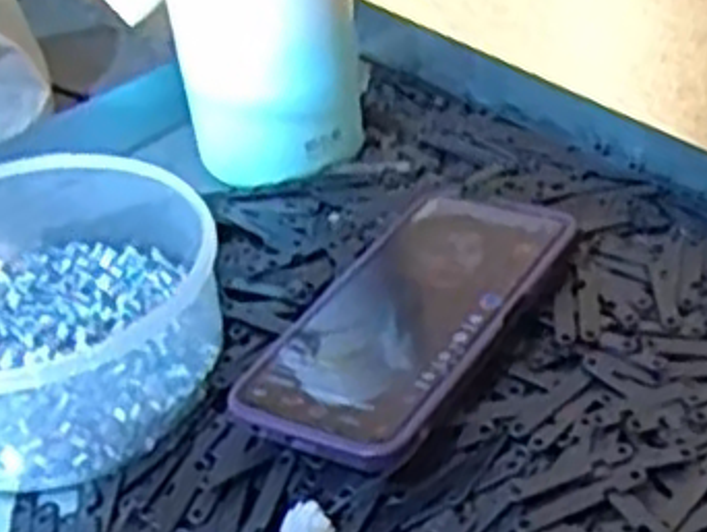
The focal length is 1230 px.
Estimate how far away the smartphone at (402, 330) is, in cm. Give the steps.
Edges: (524, 203), (295, 448)
Physical size parallel to the image plane ≈ 14.0 cm
Size in the image = √((524 − 295)² + (448 − 203)²) = 335 px
Distance = focal length × physical size ÷ size in the image = 1230 × 14.0 ÷ 335 = 51.4 cm
